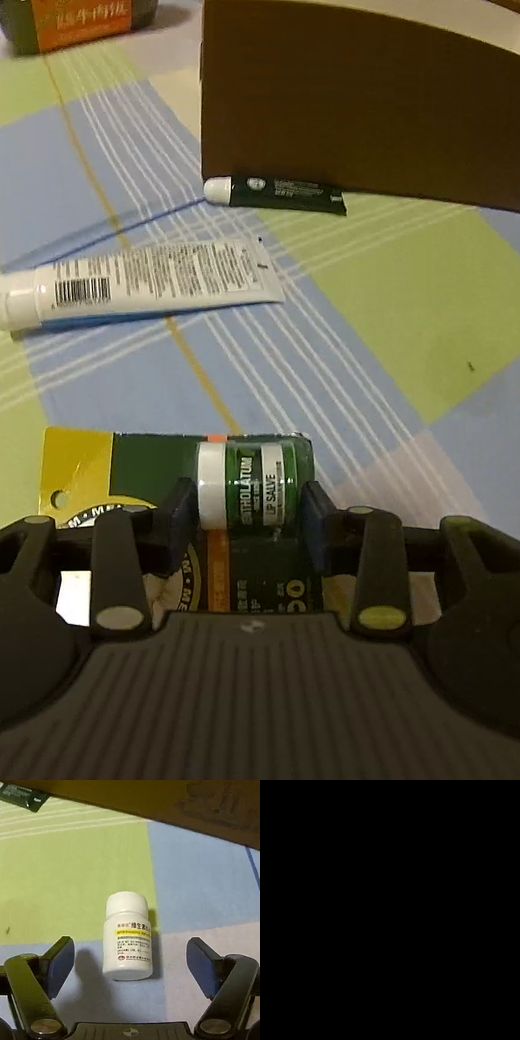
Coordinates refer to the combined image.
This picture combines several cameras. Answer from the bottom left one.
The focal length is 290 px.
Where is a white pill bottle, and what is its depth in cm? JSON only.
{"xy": [129, 943], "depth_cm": 14.4}
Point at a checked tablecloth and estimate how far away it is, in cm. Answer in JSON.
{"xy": [61, 869], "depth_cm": 21.0}
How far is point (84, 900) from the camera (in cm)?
19.4
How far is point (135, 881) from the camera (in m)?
0.20
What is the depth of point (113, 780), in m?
0.21
